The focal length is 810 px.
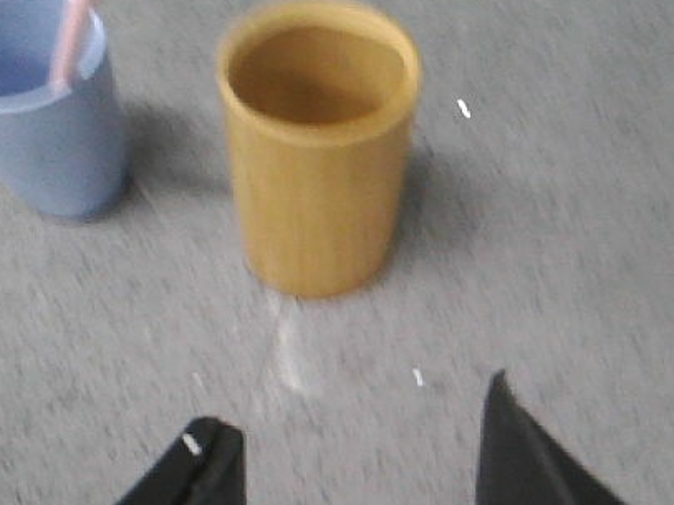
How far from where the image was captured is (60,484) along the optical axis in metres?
0.365

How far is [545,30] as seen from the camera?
0.528m

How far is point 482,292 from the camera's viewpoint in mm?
420

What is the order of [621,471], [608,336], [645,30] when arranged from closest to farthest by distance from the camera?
[621,471] → [608,336] → [645,30]

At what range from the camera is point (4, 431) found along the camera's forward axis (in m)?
0.378

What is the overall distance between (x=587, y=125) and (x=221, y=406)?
0.270 meters

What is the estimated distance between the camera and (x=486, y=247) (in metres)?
0.435

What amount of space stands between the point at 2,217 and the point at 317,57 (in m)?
0.201

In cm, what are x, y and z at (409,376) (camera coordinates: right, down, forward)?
(3.5, 6.0, 39.4)

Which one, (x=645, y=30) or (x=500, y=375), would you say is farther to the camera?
(x=645, y=30)

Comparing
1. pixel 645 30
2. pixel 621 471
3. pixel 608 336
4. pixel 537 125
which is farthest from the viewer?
pixel 645 30

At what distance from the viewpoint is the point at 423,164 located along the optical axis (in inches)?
18.33

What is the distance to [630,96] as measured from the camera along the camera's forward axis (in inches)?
19.54

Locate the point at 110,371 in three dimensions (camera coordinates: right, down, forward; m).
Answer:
(-0.109, 0.057, 0.394)

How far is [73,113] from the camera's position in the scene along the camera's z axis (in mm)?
362

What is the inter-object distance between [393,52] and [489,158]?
14.9cm

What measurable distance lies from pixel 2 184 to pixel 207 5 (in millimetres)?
179

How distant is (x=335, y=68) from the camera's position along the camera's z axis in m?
0.367

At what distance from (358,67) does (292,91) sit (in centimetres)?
3.5

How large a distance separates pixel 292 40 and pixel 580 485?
0.291 m

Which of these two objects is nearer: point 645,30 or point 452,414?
point 452,414

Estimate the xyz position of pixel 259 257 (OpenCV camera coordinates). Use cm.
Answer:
(-3.8, 0.2, 39.8)

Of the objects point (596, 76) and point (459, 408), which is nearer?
point (459, 408)
